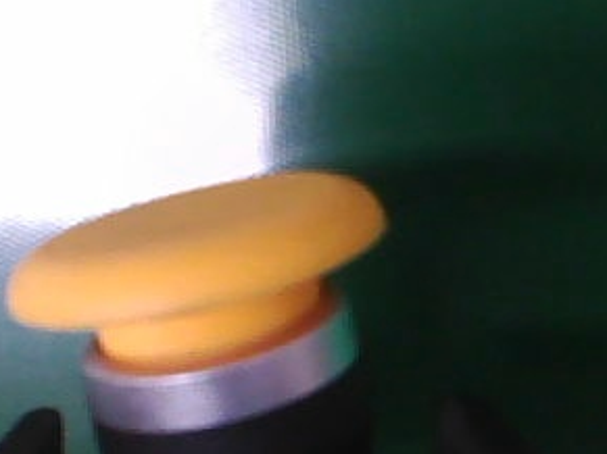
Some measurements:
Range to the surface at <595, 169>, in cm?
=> Approx. 15.6 centimetres.
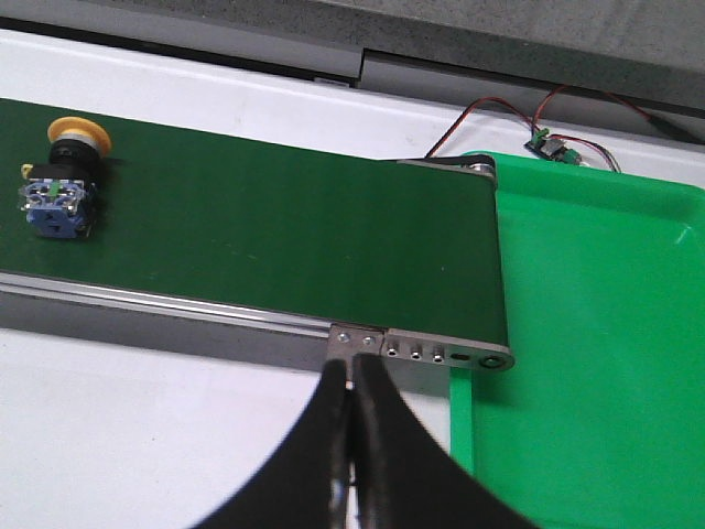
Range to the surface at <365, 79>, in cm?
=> Approx. 58.0 centimetres.
